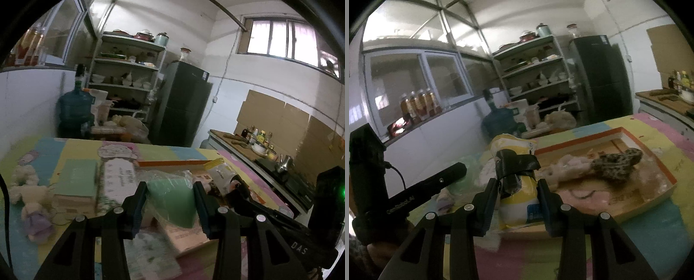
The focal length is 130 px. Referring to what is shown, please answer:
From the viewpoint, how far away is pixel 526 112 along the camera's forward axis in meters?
1.41

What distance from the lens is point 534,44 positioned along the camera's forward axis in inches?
63.52

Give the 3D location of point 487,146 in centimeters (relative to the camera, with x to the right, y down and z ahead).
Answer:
(-26.3, -0.6, 109.9)

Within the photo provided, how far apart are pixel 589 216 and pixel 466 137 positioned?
0.91 m

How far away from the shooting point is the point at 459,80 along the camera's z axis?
1072 millimetres

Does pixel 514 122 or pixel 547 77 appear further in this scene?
pixel 547 77

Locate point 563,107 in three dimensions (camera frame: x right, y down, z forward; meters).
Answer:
(0.677, -0.601, 1.869)

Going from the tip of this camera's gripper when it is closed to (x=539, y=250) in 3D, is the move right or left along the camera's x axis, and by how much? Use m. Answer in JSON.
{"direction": "right", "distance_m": 0.028}

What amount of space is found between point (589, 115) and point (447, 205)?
212.2 centimetres

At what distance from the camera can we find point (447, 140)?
27.35 inches

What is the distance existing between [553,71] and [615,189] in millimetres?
2058

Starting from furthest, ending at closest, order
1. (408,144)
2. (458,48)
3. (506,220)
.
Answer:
(458,48)
(408,144)
(506,220)

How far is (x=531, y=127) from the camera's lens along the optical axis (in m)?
1.51

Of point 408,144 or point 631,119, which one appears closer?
point 631,119

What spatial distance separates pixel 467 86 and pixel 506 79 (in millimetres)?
987

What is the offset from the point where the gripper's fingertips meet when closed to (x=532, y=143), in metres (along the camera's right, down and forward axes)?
(0.013, -0.041, 0.016)

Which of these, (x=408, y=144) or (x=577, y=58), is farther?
(x=577, y=58)

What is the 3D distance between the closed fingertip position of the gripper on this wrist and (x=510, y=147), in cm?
3.8

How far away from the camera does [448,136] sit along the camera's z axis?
0.71 meters

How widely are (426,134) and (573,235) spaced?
0.72 metres

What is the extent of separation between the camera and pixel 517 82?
1992 millimetres

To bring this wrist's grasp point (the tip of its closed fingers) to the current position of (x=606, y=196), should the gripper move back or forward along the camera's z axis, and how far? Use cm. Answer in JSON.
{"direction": "forward", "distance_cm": 3.1}

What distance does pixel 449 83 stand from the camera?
0.93m

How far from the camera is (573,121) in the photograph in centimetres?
102.1

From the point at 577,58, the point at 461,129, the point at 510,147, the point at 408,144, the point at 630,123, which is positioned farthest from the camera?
the point at 577,58

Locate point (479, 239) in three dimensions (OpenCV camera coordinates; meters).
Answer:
(-0.059, 0.139, 0.159)

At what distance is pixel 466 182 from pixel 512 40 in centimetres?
244.9
